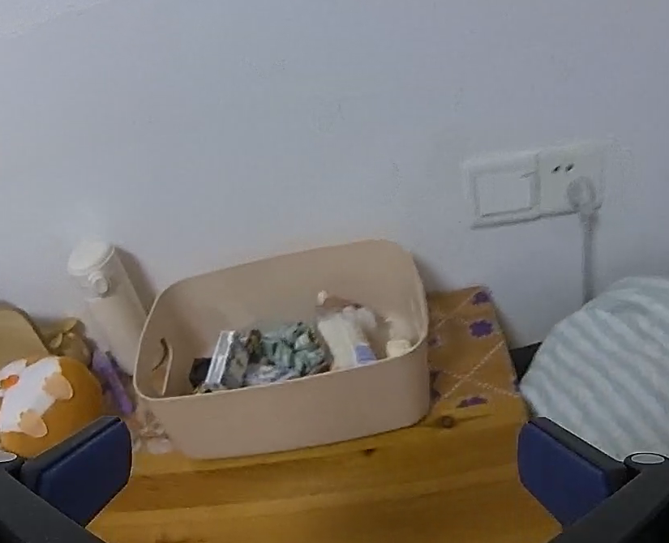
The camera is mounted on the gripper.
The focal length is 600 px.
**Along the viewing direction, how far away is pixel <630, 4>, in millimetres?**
Estimated at 541 mm.

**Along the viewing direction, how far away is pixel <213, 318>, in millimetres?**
Estimated at 712 mm.

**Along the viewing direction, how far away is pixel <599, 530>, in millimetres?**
Estimated at 66 mm.

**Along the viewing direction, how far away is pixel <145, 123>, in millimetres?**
Estimated at 599 mm.

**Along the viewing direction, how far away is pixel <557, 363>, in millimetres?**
Estimated at 604 mm.

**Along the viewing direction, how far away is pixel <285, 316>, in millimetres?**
Estimated at 711 mm.

